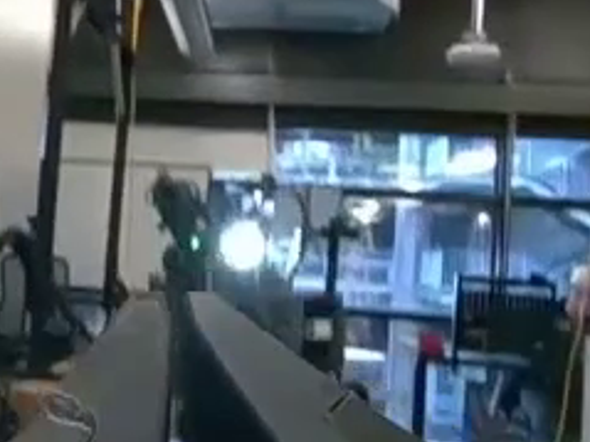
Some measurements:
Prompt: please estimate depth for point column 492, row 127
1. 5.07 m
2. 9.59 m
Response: 1

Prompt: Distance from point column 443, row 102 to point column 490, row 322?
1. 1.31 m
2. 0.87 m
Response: 1

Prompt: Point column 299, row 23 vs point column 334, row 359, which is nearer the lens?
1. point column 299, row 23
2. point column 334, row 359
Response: 2

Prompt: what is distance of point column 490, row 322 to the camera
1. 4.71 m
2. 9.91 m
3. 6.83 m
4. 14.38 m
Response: 1

